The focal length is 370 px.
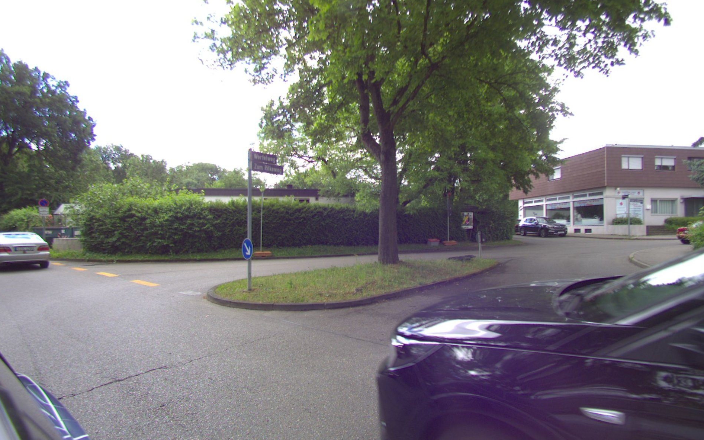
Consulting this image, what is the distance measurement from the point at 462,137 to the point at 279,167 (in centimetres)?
859

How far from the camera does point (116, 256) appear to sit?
55.1ft

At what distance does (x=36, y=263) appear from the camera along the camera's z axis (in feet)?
41.7

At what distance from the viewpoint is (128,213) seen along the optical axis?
1687cm

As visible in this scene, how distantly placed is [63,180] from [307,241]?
32724 millimetres

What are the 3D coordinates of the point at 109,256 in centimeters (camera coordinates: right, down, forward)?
(-1117, 163, 1683)

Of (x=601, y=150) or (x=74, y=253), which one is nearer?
(x=74, y=253)

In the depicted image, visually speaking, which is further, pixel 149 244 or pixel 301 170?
pixel 301 170

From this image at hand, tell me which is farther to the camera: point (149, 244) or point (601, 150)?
point (601, 150)

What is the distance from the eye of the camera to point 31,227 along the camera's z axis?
2437 centimetres

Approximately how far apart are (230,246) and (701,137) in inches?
908

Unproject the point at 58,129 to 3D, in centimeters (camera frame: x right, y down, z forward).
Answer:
(-3182, -953, 3956)

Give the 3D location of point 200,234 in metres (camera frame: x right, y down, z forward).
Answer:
(-7.05, 0.65, 17.03)

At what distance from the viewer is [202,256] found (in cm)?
1708

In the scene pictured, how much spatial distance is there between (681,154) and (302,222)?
32339mm

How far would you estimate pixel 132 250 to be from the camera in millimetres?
17089

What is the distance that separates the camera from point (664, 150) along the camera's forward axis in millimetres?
30972

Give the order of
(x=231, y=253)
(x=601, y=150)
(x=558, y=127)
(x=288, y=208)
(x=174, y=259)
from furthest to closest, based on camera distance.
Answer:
(x=601, y=150) > (x=288, y=208) > (x=231, y=253) > (x=174, y=259) > (x=558, y=127)

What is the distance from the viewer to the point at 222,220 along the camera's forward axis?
17762 mm

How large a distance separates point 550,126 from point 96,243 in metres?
19.0

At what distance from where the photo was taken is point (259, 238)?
60.3ft

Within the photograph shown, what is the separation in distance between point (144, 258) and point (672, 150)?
39.1 metres

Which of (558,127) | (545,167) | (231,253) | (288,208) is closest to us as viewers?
(558,127)
